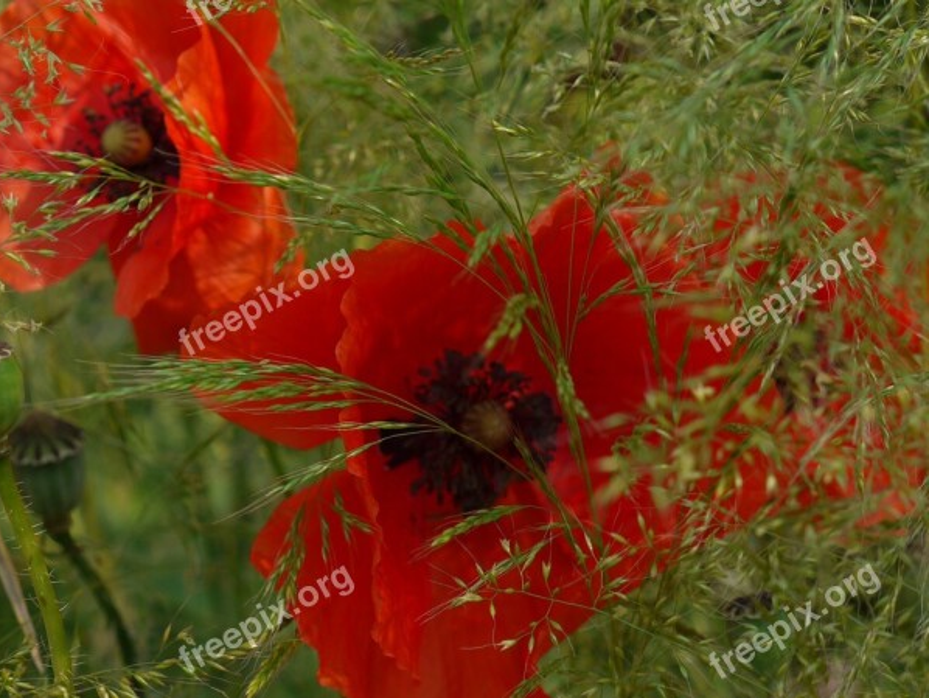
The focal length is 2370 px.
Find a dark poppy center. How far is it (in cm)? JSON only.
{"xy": [474, 431], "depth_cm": 33.0}
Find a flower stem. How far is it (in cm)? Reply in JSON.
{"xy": [31, 561], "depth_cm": 28.7}
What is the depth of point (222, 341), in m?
0.31
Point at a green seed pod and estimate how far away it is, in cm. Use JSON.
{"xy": [48, 467], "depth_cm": 33.1}
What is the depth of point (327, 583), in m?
0.30
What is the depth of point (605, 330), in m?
0.32
